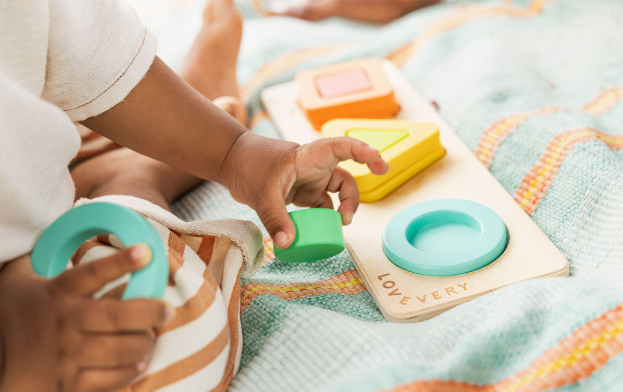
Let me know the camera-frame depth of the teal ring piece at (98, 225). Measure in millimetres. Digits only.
419
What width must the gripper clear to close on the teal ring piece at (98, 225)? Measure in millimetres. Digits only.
65
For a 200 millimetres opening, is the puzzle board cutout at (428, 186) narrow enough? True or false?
True.
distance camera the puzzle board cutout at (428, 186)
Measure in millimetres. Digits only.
590
